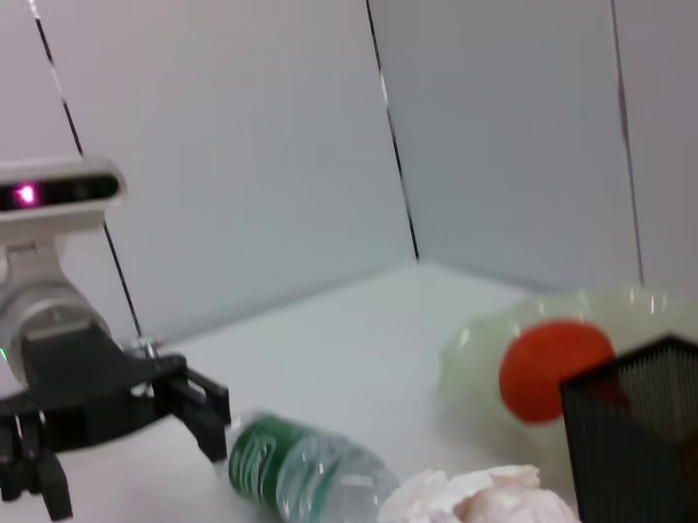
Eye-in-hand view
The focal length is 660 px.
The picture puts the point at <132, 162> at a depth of 0.82 meters.
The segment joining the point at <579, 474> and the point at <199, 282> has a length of 0.65 meters.
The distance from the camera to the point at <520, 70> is 0.67 meters.
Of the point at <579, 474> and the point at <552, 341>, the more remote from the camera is the point at <552, 341>.
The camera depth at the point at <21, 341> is 0.37 meters.
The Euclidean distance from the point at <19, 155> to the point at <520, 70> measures 0.57 meters.
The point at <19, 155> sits 0.77 meters from the camera.
